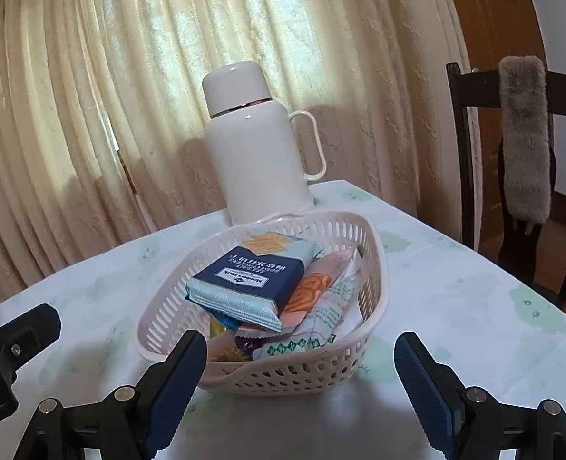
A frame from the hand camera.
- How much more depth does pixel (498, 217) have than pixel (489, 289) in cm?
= 115.4
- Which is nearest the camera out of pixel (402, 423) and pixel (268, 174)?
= pixel (402, 423)
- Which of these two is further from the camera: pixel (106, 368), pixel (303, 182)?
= pixel (303, 182)
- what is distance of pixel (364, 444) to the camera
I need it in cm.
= 12.8
